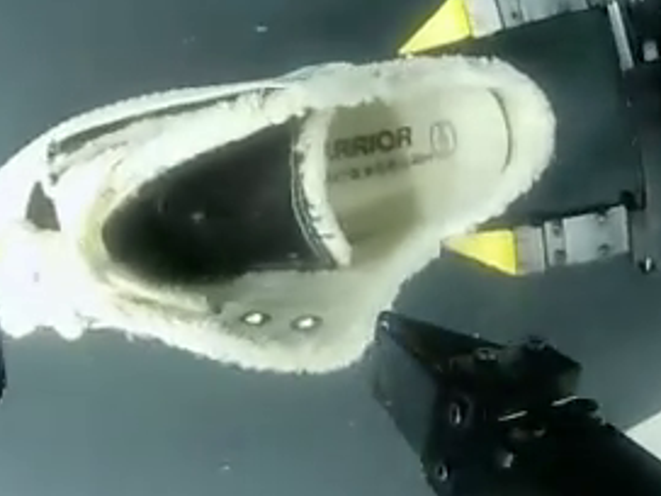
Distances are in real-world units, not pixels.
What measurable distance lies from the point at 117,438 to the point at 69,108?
0.195 m

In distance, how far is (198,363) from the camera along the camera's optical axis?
10.34 inches

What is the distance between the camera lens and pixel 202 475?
26.8 cm

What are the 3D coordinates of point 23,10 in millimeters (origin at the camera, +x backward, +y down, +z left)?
(-247, -142, 184)

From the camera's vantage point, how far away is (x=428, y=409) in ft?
0.307

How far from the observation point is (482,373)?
8.8 cm

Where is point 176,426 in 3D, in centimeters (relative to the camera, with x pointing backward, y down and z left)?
(-26.6, 10.2, 7.7)

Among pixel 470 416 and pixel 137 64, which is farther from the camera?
pixel 137 64

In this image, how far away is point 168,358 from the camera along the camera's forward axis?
0.860ft

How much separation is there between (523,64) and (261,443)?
0.798ft

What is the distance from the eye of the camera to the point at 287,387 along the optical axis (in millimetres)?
265

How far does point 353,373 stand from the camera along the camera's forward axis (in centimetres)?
26.5

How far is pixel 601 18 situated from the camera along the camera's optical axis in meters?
0.257

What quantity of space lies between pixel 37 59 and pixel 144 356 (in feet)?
0.606

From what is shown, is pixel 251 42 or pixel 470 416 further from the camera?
pixel 251 42

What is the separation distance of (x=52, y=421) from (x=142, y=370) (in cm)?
7.1

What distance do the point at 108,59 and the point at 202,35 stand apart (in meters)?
0.057

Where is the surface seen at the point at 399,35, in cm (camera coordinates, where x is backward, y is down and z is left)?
(-25.6, -10.8, -4.1)

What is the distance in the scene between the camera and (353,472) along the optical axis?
0.885 ft

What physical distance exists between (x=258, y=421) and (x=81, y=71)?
0.220 metres

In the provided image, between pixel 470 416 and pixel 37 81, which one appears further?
pixel 37 81
